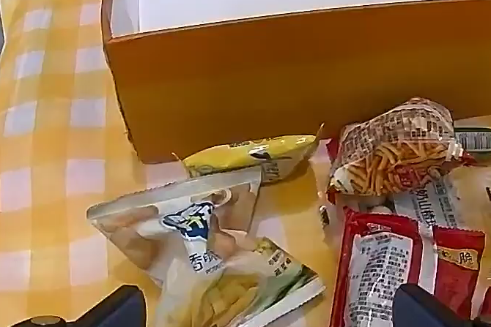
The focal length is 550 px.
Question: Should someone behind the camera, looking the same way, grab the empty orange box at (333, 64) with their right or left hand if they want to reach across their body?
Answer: left

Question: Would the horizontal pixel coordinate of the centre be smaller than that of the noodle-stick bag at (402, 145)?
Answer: yes

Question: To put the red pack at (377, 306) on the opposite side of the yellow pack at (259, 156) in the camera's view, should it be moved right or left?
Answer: left

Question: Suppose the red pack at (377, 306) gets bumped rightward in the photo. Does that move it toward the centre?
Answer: no

